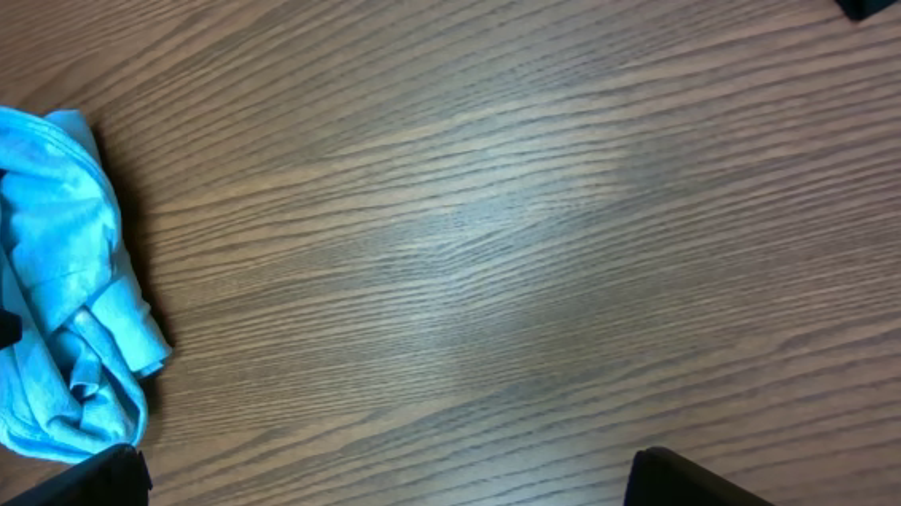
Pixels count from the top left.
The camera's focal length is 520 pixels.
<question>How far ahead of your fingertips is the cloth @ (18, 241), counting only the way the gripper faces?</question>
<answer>~21.9 cm.</answer>
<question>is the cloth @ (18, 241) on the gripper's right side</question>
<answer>No.</answer>
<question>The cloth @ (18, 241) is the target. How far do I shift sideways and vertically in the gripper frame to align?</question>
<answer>Left: 22.5 cm, then down: 3.4 cm.</answer>
